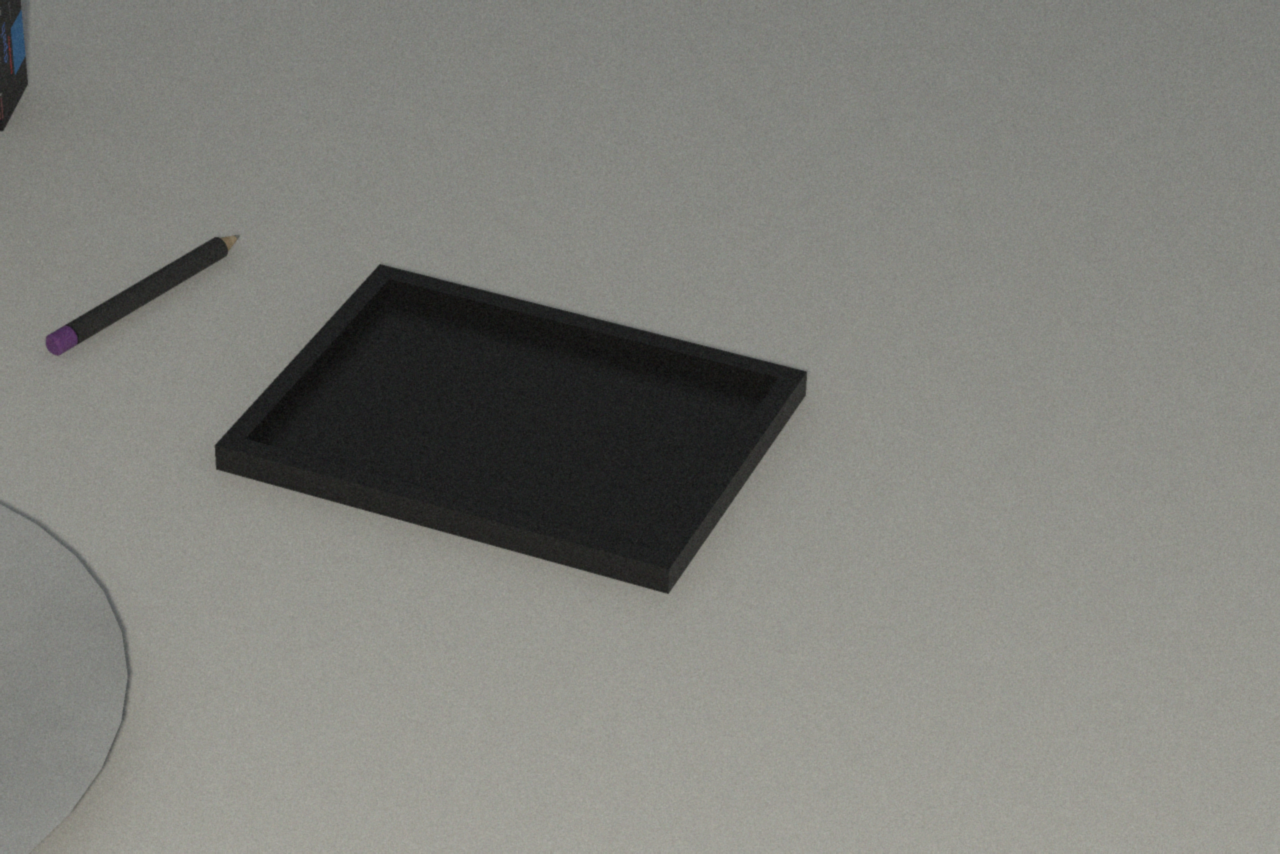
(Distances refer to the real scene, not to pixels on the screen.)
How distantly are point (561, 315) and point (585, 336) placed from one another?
1.2 centimetres

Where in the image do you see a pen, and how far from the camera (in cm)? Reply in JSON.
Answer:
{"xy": [138, 294], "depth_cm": 130.8}

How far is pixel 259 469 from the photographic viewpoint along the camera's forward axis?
1.23 m

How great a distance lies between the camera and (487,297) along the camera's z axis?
1.30m

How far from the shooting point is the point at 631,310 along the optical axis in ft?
4.33

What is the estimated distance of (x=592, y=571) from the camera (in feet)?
3.90

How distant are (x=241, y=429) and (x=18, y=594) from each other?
4.49 inches

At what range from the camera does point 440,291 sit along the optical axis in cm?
130.8

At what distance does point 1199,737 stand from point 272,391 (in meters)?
0.34

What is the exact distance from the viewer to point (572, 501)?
1.22 meters

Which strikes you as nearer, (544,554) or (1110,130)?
(544,554)

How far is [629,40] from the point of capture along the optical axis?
1483mm

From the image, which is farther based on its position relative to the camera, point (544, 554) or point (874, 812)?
point (544, 554)

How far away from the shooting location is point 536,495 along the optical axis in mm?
1220

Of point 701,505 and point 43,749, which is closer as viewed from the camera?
point 43,749

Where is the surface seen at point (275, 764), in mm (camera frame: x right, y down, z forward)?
(-111, 103, 1109)

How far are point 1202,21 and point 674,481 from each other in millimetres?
401

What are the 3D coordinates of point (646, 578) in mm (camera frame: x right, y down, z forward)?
(2, 49, 1182)
